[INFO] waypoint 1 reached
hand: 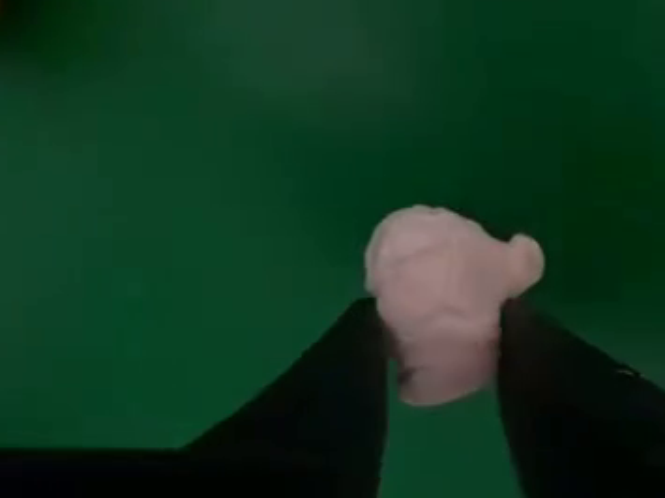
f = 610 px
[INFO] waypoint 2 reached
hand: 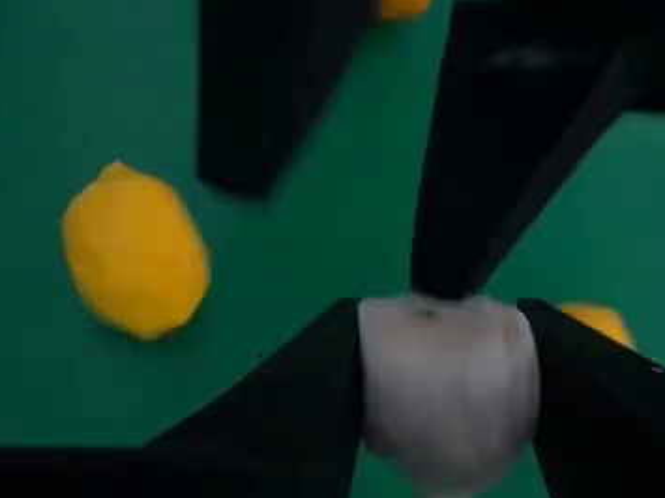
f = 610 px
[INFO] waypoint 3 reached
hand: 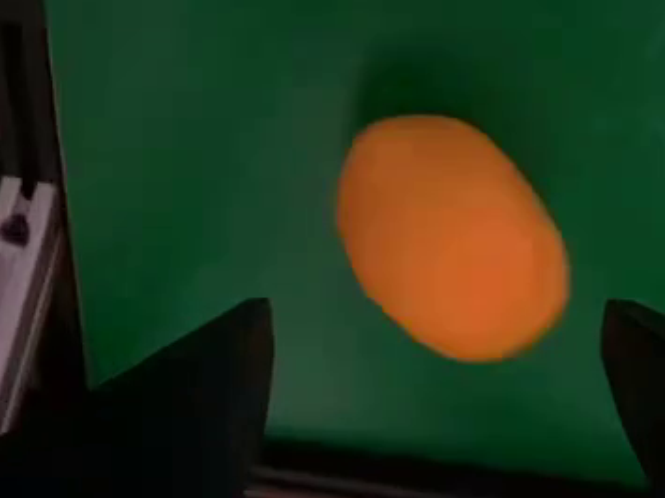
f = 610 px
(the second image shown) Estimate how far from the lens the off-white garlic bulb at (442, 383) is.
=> 0.087 m
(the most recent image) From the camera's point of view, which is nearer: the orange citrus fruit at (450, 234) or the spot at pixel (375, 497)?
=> the orange citrus fruit at (450, 234)
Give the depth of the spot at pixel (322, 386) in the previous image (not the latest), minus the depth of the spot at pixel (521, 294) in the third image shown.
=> -0.081 m
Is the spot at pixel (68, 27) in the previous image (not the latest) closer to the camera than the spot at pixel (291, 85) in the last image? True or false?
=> false
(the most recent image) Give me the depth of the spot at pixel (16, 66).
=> 0.196 m
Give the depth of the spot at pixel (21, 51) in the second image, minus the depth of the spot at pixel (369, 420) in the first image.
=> 0.214 m
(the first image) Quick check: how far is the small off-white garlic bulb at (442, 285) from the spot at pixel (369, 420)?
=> 0.035 m
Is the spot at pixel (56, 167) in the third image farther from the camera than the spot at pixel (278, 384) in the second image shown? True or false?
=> true
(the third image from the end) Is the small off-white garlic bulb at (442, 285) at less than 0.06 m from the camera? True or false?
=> false
